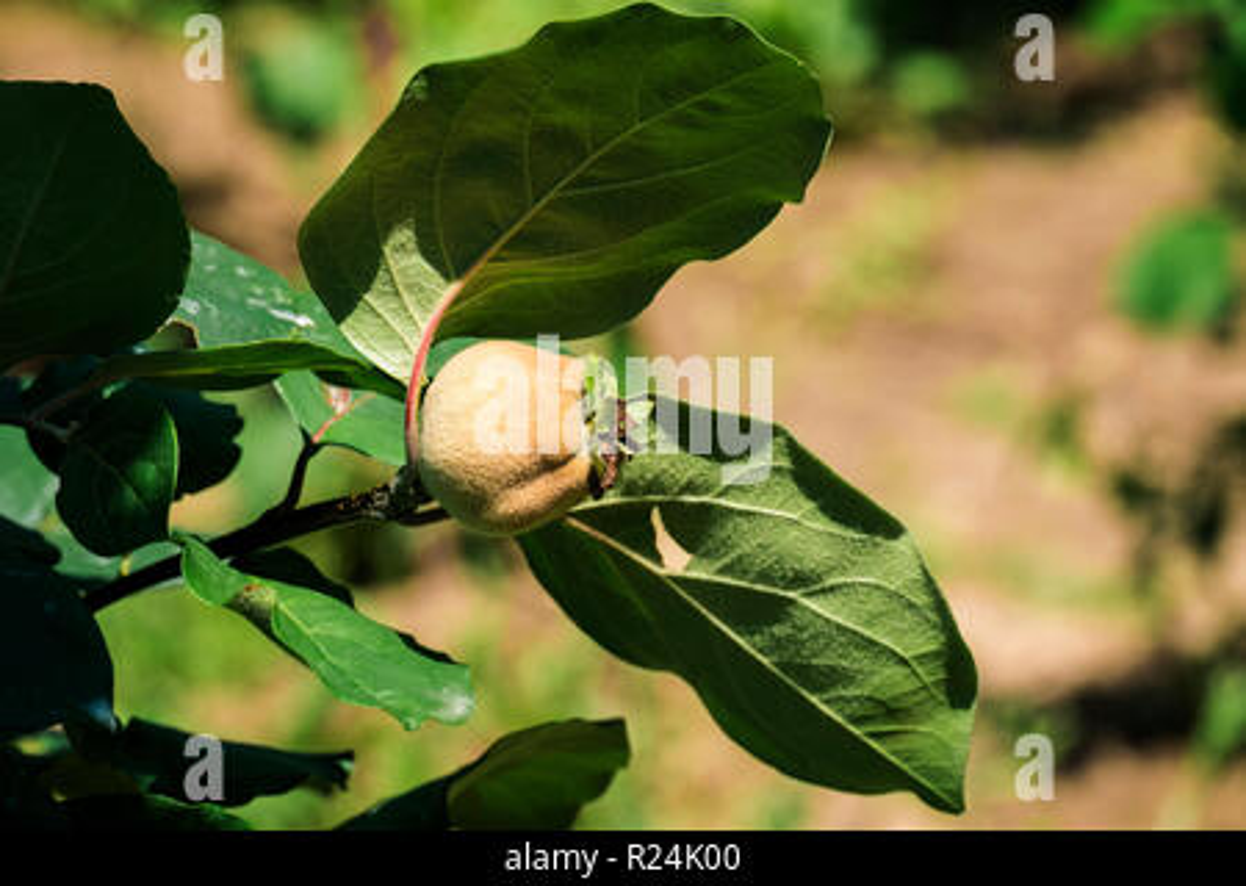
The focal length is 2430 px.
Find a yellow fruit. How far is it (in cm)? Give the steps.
Position in the image: (505, 436)
Edges: (499, 532), (510, 341)
Size in the image = √((510 - 499)² + (532 - 341)²) = 191 px
Physical size ≈ 3.6 cm
Distance = focal length × physical size / size in the image = 2430 × 3.6 / 191 = 45.8 cm
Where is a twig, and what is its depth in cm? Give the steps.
Position in the image: (294, 480)
Edges: (272, 519), (311, 438)
Size in the image = √((311 - 272)² + (519 - 438)²) = 90 px
Physical size ≈ 1.9 cm
Distance = focal length × physical size / size in the image = 2430 × 1.9 / 90 = 51.3 cm
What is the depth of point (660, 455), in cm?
47.6
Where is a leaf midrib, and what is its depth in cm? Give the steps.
Position in the image: (762, 660)
Edges: (569, 519), (953, 807)
Size in the image = √((953 - 569)² + (807 - 519)²) = 480 px
Physical size ≈ 9.6 cm
Distance = focal length × physical size / size in the image = 2430 × 9.6 / 480 = 48.6 cm
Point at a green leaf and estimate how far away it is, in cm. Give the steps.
Position in the image: (776, 607)
Edges: (610, 496), (964, 746)
Size in the image = √((964 - 610)² + (746 - 496)²) = 433 px
Physical size ≈ 8.6 cm
Distance = focal length × physical size / size in the image = 2430 × 8.6 / 433 = 48.3 cm
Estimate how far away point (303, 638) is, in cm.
45.7
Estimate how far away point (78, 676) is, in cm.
46.4
